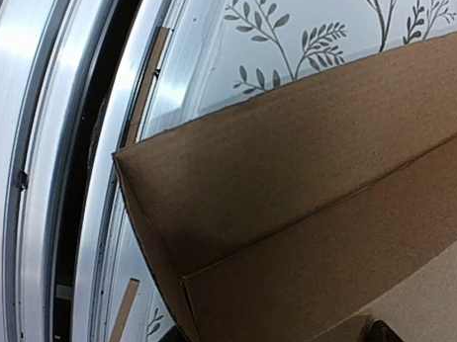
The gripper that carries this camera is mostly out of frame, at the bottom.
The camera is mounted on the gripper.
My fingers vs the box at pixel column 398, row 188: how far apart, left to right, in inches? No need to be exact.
right: 2 in
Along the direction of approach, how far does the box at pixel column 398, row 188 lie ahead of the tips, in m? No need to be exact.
0.06 m
